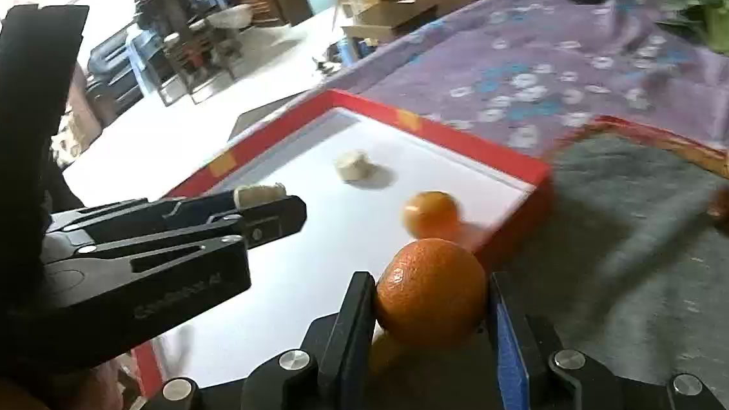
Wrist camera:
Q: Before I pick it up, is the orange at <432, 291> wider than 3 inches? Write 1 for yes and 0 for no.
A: 0
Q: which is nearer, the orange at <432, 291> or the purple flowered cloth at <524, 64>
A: orange
